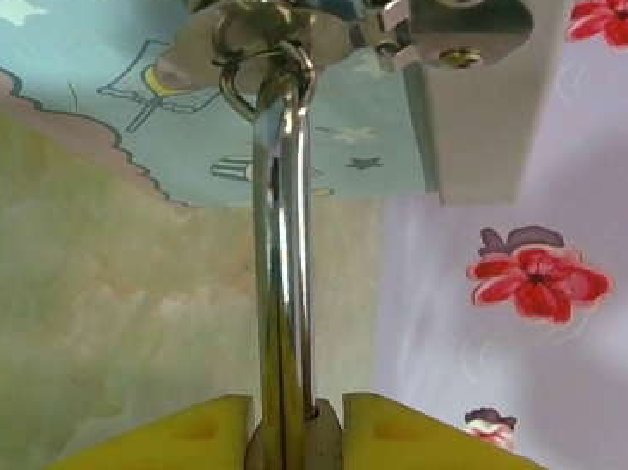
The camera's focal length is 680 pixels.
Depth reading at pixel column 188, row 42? 0.068 m
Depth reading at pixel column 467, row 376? 0.614 m
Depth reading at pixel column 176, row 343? 0.187 m
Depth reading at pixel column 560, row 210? 0.631 m
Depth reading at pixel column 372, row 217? 0.529 m
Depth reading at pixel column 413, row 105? 0.086 m
